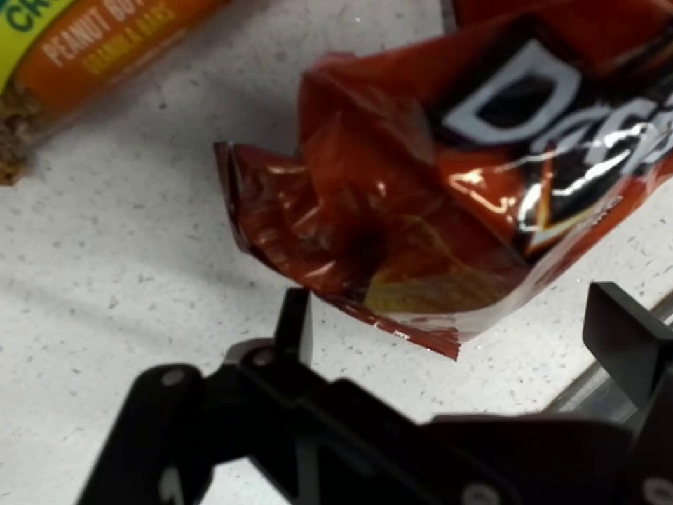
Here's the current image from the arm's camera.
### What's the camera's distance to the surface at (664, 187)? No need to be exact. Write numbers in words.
Seventeen centimetres.

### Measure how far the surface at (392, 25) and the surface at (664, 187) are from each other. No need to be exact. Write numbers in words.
Eleven centimetres.

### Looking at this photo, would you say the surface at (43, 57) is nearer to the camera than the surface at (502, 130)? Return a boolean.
False

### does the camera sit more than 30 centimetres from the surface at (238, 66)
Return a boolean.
False

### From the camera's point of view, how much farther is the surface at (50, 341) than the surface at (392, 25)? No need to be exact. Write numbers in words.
Five centimetres.

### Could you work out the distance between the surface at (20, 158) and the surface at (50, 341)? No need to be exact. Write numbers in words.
Eight centimetres.

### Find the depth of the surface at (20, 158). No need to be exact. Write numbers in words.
Fifteen centimetres.

